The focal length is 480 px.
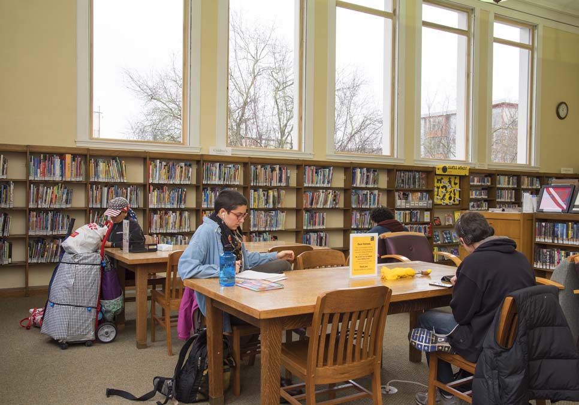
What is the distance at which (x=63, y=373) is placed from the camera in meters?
3.49

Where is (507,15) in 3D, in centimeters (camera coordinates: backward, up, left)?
(-1036, 401, -469)

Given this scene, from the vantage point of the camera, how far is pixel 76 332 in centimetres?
406

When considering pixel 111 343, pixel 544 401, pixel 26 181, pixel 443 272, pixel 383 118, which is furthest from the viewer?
pixel 383 118

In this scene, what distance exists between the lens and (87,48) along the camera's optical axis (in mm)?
6504

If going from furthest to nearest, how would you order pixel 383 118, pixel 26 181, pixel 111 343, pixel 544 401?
1. pixel 383 118
2. pixel 26 181
3. pixel 111 343
4. pixel 544 401

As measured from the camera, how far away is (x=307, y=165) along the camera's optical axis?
26.2 feet

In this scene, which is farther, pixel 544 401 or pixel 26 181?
pixel 26 181

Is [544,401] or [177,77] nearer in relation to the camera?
[544,401]

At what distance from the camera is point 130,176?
677 cm

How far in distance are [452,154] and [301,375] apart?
8.56 metres

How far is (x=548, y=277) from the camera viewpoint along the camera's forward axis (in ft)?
20.0

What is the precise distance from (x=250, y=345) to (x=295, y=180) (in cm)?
485

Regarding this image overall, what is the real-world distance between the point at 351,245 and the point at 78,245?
2.42m

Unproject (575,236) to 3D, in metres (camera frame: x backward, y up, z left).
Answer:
(-5.68, -0.40, -3.37)

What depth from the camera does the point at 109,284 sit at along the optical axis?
4273 millimetres

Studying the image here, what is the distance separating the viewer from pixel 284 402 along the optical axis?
290 centimetres

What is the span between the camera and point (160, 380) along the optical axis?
9.98 feet

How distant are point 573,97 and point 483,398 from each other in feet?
37.7

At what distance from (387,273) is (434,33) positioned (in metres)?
8.03

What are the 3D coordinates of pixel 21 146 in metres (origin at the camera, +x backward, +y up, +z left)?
(-5.95, 0.69, 3.31)

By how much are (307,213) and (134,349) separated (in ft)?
14.3

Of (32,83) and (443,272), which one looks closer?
(443,272)
